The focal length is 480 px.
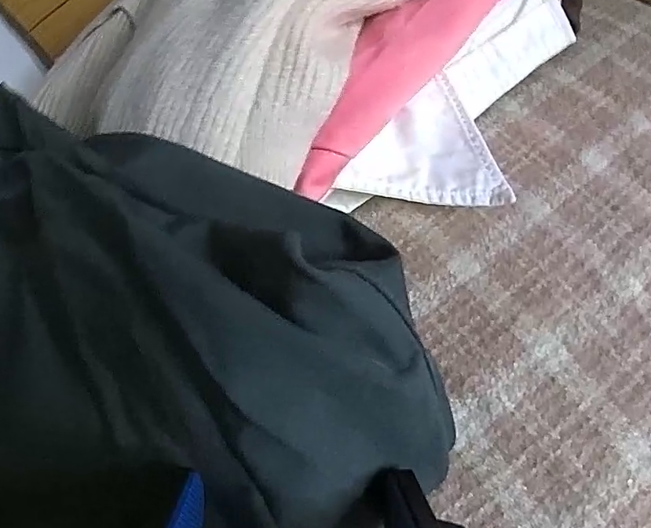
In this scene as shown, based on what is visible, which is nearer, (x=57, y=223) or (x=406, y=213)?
(x=57, y=223)

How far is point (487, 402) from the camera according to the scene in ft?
0.454

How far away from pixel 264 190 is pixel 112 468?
8.3cm

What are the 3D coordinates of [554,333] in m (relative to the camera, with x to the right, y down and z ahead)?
(0.075, 0.020, 0.144)

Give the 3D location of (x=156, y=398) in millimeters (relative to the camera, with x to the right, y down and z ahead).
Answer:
(-40, 31, 108)

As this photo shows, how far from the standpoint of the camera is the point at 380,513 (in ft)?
0.355

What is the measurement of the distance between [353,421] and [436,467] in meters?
0.029

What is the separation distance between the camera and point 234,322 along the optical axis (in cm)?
10.8

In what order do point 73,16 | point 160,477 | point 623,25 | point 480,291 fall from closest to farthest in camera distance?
point 160,477 → point 480,291 → point 623,25 → point 73,16

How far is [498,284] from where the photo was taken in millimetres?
159

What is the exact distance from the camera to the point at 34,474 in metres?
0.105

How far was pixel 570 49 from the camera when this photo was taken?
0.721ft

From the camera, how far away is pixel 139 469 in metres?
0.104

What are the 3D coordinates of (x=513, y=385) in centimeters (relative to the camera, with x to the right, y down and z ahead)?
(5.9, 3.6, 13.9)

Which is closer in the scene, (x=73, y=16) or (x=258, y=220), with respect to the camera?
(x=258, y=220)

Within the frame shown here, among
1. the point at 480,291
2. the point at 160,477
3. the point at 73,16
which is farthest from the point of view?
the point at 73,16

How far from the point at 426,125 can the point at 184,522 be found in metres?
0.152

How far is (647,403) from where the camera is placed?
0.122m

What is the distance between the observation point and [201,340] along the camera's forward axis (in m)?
0.105

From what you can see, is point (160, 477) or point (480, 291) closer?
point (160, 477)

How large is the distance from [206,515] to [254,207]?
0.080m

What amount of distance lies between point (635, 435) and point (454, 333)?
0.069m

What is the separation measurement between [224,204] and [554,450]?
0.117 meters
